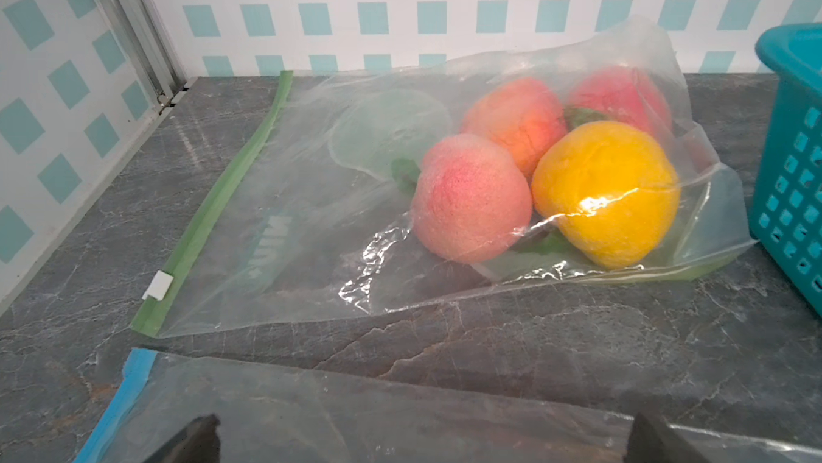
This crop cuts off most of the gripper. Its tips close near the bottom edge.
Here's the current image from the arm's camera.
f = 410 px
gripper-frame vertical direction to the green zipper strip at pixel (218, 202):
down
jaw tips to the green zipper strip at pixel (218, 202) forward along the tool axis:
19.5 cm
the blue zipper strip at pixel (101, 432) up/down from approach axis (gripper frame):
down: 8.3 cm
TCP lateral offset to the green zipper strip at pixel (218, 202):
left: 14.2 cm
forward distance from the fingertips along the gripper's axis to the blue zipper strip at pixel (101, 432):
6.2 cm
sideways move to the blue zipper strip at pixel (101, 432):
left: 14.8 cm
